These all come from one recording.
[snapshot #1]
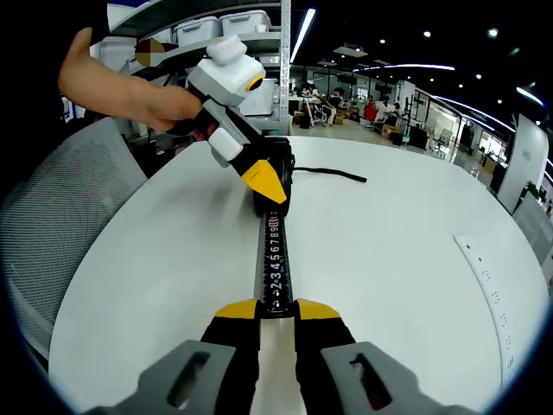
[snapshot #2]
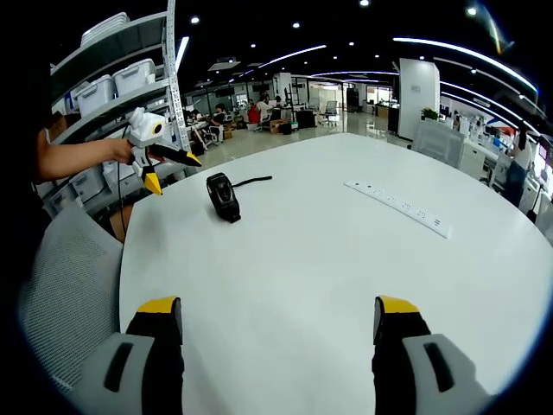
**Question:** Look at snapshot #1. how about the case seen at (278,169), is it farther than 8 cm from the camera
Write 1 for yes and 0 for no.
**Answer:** 1

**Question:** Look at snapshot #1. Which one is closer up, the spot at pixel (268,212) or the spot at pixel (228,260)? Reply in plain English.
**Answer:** The spot at pixel (228,260) is nearer the lens.

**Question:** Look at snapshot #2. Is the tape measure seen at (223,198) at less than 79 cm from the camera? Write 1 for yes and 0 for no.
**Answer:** 1

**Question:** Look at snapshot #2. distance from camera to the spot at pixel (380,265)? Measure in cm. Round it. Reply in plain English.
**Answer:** 24 cm.

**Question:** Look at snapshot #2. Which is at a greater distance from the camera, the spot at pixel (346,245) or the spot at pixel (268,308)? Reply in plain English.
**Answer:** The spot at pixel (346,245) is the more distant one.

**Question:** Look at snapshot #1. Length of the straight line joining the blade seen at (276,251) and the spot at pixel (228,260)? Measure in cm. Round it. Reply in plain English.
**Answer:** Somewhere around 6 cm.

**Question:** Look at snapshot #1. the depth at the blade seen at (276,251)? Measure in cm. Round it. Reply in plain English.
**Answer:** It's about 15 cm away.

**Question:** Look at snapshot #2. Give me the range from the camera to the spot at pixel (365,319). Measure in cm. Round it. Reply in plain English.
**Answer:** Depth: 18 cm.

